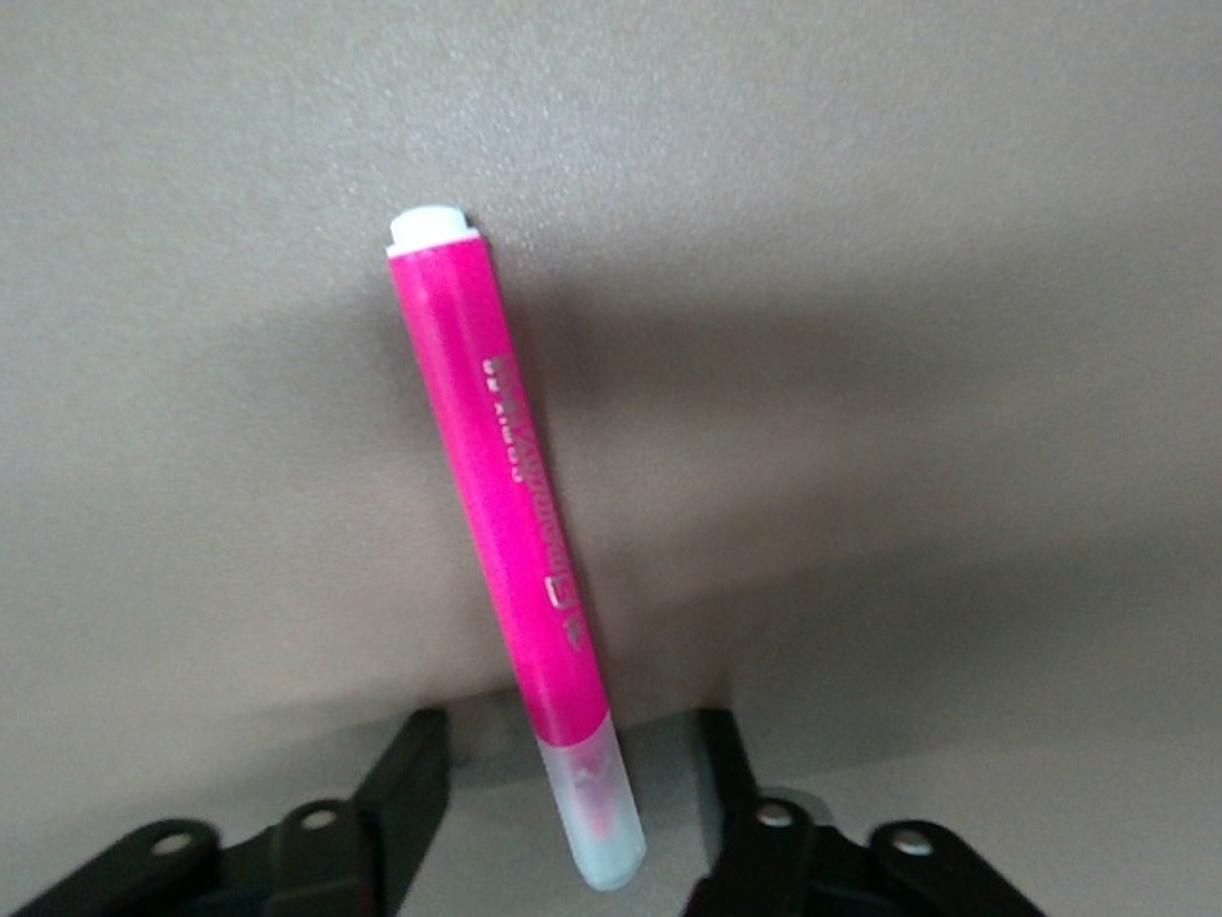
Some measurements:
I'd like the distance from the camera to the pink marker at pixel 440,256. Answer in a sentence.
The distance from the camera to the pink marker at pixel 440,256 is 11.5 centimetres.
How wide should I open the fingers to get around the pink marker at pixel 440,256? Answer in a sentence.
From the image, the width of the pink marker at pixel 440,256 is estimated at 1.5 centimetres.
